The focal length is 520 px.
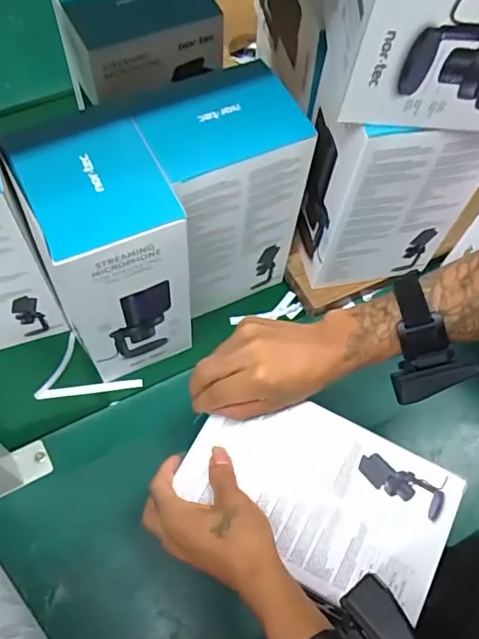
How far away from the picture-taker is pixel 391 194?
526 mm

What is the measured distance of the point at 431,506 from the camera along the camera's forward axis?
43.5 cm

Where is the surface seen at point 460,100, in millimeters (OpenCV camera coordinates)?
(173, -168, 436)

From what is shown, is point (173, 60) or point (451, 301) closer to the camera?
point (451, 301)

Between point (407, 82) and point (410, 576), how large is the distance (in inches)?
15.39

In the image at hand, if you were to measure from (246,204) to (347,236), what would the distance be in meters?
0.118

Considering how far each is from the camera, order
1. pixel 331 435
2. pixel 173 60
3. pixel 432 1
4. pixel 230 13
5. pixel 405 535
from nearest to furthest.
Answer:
pixel 432 1 → pixel 405 535 → pixel 331 435 → pixel 173 60 → pixel 230 13

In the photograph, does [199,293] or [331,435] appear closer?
[331,435]

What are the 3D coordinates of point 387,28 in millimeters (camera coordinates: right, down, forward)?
(101, -196, 387)

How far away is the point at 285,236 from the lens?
61.2 cm

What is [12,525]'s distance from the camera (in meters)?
0.503

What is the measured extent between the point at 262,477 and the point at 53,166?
319mm

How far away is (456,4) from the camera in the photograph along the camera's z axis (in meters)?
0.373

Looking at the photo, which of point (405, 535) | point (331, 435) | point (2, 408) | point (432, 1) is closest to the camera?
point (432, 1)

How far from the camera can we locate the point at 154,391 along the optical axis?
59.6 centimetres

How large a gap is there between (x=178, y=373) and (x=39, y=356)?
19.2cm

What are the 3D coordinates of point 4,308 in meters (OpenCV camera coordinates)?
(-0.250, -0.010, 0.557)

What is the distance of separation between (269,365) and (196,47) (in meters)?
0.377

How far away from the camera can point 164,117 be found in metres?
0.500

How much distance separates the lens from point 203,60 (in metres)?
0.606

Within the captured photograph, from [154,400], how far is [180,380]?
3.9 centimetres

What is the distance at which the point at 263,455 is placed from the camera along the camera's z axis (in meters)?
0.451
